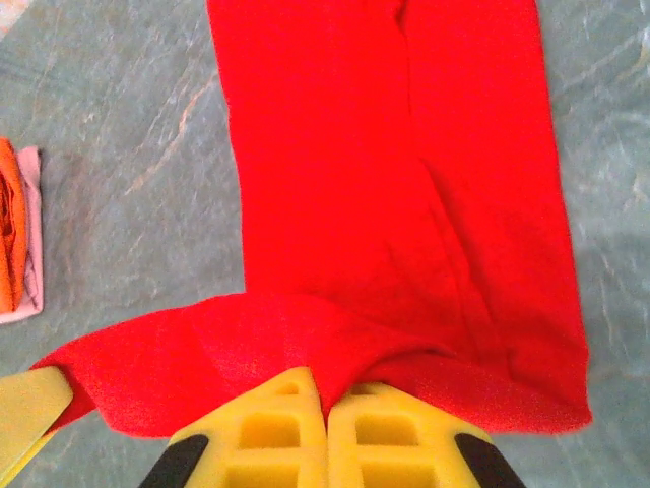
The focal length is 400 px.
* **the point at (76, 459) camera depth:** 15.7 inches
* **camera depth of the point at (404, 33):** 8.1 inches
* **depth at the point at (381, 20):** 8.2 inches
* **the point at (463, 156) observed depth:** 7.3 inches
* **depth diff the point at (43, 122) - the point at (76, 301):** 2.9 inches
